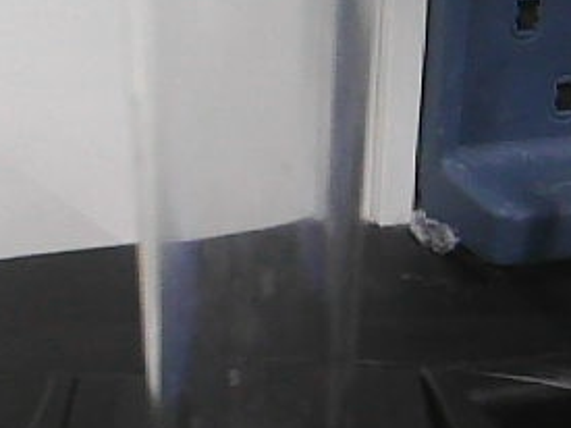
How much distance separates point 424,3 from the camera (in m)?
0.616

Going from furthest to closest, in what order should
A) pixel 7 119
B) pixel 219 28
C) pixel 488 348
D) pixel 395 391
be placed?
1. pixel 7 119
2. pixel 488 348
3. pixel 395 391
4. pixel 219 28

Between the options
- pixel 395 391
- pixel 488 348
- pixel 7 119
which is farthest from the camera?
pixel 7 119

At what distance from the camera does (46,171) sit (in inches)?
23.98

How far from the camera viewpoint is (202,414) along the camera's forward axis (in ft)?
0.292

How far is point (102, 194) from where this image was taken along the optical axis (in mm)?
625

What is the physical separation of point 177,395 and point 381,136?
578 mm

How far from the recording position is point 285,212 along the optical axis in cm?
8.5

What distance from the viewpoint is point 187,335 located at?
0.285 feet

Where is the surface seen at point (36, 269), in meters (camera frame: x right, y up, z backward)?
(-0.149, -0.033, -0.612)

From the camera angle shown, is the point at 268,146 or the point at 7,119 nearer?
the point at 268,146

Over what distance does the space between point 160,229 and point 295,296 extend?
0.042 feet

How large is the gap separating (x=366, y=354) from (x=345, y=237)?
452mm

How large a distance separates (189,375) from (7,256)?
0.561 metres

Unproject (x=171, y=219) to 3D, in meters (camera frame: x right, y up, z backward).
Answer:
(-0.009, 0.000, -0.085)

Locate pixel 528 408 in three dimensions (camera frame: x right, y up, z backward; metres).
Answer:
(0.116, -0.093, -0.501)

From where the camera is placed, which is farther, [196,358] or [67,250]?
[67,250]

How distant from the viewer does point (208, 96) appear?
81mm

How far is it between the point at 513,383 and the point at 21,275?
11.25 inches

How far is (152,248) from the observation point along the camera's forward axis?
0.292ft

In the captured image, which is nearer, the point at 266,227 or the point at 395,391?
the point at 266,227

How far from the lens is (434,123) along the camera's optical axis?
0.636m

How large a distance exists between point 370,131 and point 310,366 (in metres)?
0.580
